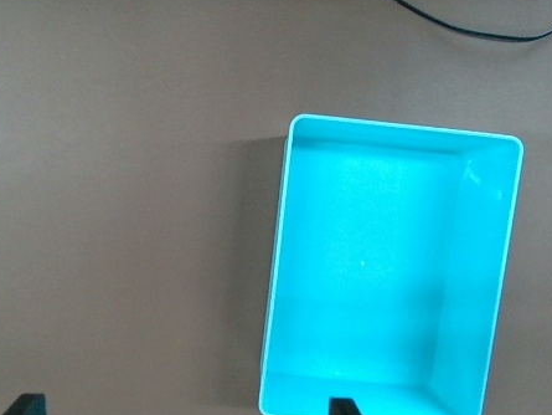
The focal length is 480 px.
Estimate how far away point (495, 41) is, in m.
0.570
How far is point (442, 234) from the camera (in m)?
0.591
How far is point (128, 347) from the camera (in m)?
0.606
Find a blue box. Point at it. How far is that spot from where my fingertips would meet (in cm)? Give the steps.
Where the fingertips would meet: at (191, 406), depth ≈ 16.4 cm
Blue box: at (397, 211), depth ≈ 58.9 cm
Forward = object depth - fingertip depth = 58.9 - 16.4 = 42.5 cm
Right of the fingertips ≈ 22.6 cm
Down from the fingertips ≈ -8.4 cm
Straight-line distance = √(forward² + right² + down²) = √(42.5² + 22.6² + (-8.4)²) = 48.9 cm
